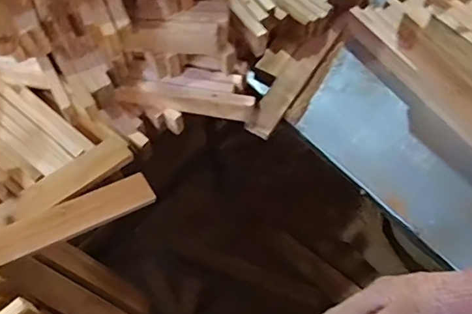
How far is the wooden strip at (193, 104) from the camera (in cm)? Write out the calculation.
Edges: (117, 89), (254, 110)
Physical size ≈ 22.7 cm
Apparent size = √((254 − 117)² + (110 − 89)²) = 139 px
Focal length ≈ 490 px
Depth = focal length × physical size / apparent size = 490 × 22.7 / 139 = 80.0 cm
